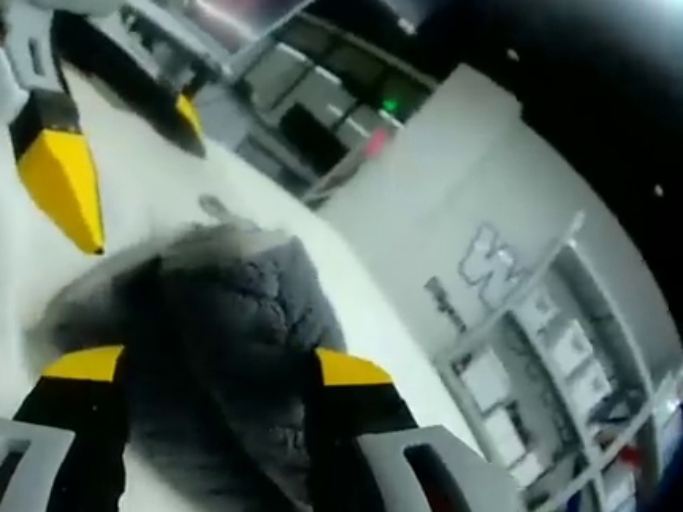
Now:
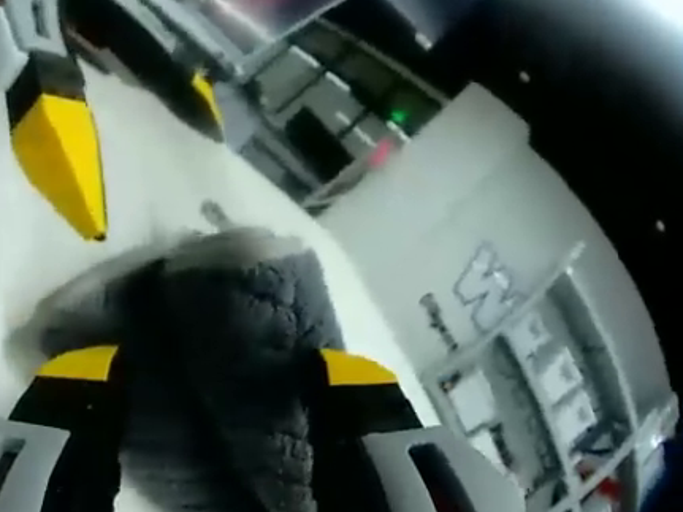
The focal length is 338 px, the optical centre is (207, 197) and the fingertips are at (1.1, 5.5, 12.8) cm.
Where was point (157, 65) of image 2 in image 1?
[143, 90]
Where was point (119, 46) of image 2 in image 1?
[107, 72]
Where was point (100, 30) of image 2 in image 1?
[87, 54]
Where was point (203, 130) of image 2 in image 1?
[189, 149]
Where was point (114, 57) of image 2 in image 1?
[103, 83]
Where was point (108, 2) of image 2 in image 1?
[96, 33]
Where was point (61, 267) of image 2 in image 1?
[68, 267]
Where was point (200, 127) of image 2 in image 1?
[186, 147]
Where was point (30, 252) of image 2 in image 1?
[38, 256]
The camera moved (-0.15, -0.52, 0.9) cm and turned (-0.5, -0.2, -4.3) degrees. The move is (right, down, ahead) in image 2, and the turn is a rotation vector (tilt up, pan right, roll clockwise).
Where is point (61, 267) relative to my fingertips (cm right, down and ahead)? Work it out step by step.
Match in image 1: (68, 267)
Lens distortion: small
Without the rotation = (68, 267) rotated by (0.5, 0.2, 4.3) degrees = (65, 253)
Disparity in y = 253 - 267 = -14 px
Pixels from centre = 253 - 197 = 56 px
Depth = (focal length * move down - pixels from centre * move ahead) / disparity = (338 * (-0.52) - 56 * 0.9) / (-14) = (-175.76 - 50.4) / (-14) = -226.16 / (-14) = 16.2 cm
Right of the camera: about -7.6 cm
Down from the camera: about 3.6 cm
From the fingertips = (right, down, depth) - fingertips = (-7.6, 3.6, 16.2) - (1.1, 5.5, 12.8) = (-8.7, -1.9, 3.4) cm
Would closing now pinch that exact spot? no
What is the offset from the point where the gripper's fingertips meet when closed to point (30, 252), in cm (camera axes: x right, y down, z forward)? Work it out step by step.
Match in image 1: (38, 256)
Lens distortion: too large to triangulate
Depth: about 15.5 cm
Right of the camera: about -9.1 cm
Down from the camera: about 2.8 cm
From the fingertips = (right, down, depth) - fingertips = (-9.1, 2.8, 15.5) - (1.1, 5.5, 12.8) = (-10.2, -2.7, 2.7) cm
Would closing now pinch that exact spot? no
